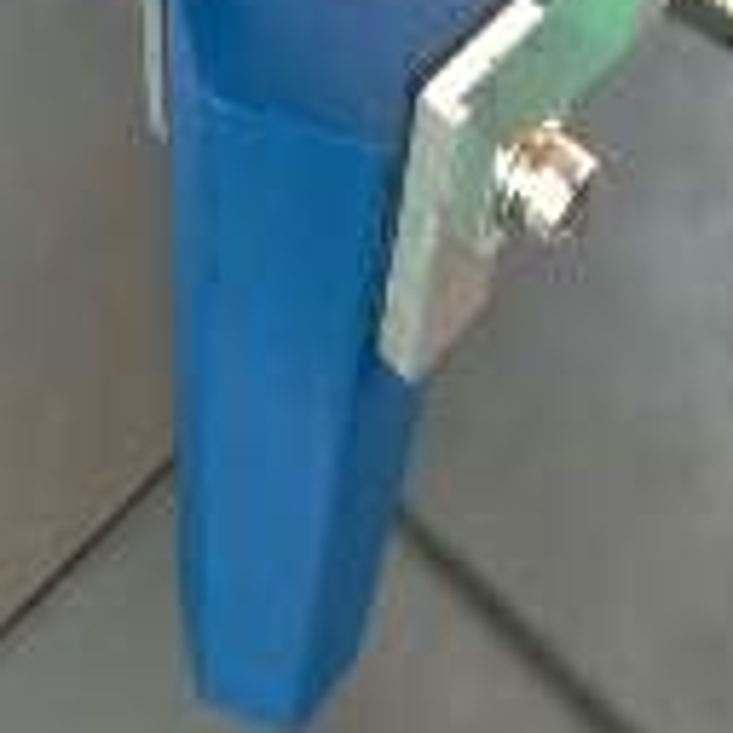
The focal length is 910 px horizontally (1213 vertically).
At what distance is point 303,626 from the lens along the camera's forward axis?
0.621ft

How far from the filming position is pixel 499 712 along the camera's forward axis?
0.40 metres

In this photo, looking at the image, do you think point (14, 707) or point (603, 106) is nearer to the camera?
point (14, 707)

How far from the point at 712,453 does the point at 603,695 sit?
0.09 metres

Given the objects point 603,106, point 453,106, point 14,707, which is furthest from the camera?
point 603,106

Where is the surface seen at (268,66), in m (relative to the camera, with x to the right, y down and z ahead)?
(-0.013, -0.031, 0.123)

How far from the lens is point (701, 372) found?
0.39 metres

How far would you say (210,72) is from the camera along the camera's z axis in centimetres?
12.3

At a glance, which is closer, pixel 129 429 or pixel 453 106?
pixel 453 106

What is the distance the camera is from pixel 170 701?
0.39 meters

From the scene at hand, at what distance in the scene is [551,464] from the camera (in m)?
0.41

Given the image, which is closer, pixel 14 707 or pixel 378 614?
pixel 14 707

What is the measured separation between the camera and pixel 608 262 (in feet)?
1.32

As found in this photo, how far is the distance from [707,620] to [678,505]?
0.117ft

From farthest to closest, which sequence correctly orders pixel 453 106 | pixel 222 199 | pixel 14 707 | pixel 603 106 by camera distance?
pixel 603 106
pixel 14 707
pixel 222 199
pixel 453 106

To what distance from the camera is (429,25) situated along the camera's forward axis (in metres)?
0.13

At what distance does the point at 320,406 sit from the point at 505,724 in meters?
0.28

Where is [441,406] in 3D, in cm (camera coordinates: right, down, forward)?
(3.4, 1.4, 42.8)

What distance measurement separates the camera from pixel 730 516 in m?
0.38

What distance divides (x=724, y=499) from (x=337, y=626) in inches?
9.12

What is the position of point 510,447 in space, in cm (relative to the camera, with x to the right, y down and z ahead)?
(6.3, 2.7, 41.5)

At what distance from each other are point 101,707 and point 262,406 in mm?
268

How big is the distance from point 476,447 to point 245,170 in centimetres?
30.6
